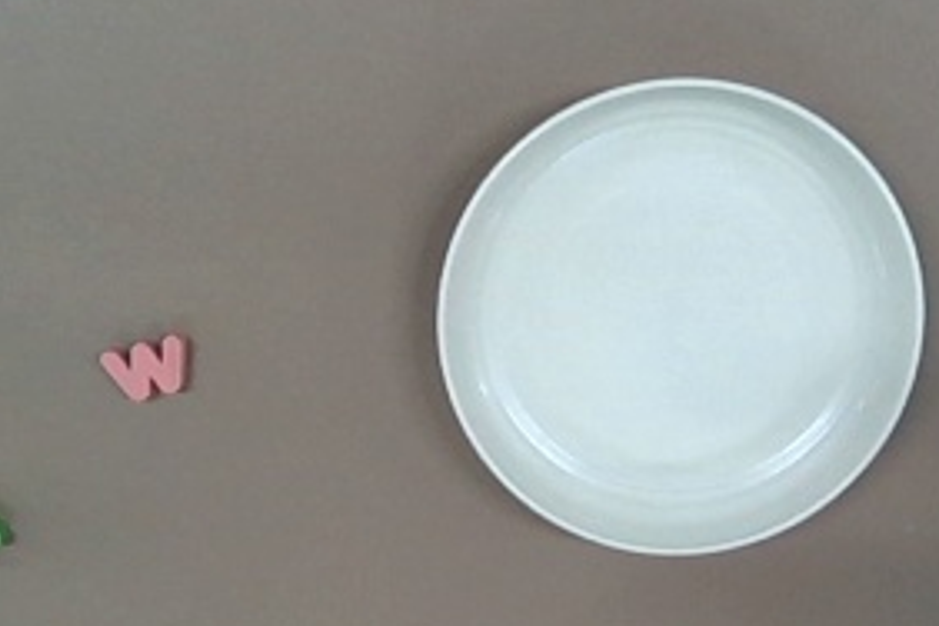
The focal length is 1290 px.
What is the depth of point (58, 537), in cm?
57.4
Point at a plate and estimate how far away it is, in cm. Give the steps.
Location: (684, 281)
Endpoints: (508, 488), (852, 144)
Span in the image = √((852 - 508)² + (488 - 144)²) = 486 px
True span ≈ 19.8 cm
Distance = focal length · true span / span in the image = 1290 · 19.8 / 486 = 52.6 cm
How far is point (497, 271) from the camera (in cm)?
53.2
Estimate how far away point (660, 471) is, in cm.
56.1
